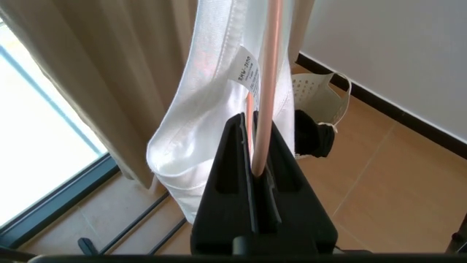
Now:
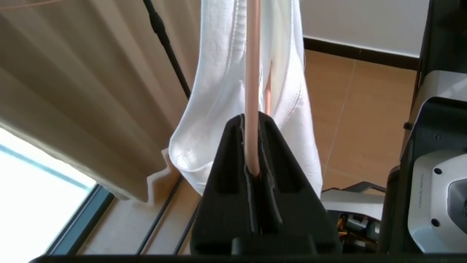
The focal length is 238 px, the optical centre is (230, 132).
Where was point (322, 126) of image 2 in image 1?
[340, 176]
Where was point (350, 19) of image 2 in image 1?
[405, 81]
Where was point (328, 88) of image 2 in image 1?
[359, 139]
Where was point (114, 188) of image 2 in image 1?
[123, 166]
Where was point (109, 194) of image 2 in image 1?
[116, 167]
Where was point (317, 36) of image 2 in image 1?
[361, 83]
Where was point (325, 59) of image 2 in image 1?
[365, 110]
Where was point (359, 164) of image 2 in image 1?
[365, 228]
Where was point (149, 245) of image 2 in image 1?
[134, 230]
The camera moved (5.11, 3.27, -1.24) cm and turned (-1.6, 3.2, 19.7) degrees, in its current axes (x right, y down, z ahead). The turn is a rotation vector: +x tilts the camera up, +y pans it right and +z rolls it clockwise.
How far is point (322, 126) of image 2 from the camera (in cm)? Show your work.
Same point in image 1: (340, 176)
Lens distortion: small
With the camera's turn undone = (340, 176) rotated by (1.6, -3.2, -19.7) degrees = (331, 132)
Parallax in x = 331 − 322 = 9 px, too small to triangulate
Depth ≈ 139.2 cm
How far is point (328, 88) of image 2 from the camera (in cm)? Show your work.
Same point in image 1: (359, 139)
Lens distortion: small
With the camera's turn undone = (359, 139) rotated by (1.6, -3.2, -19.7) degrees = (337, 92)
Parallax in x = 337 − 328 = 9 px, too small to triangulate
Depth ≈ 153.7 cm
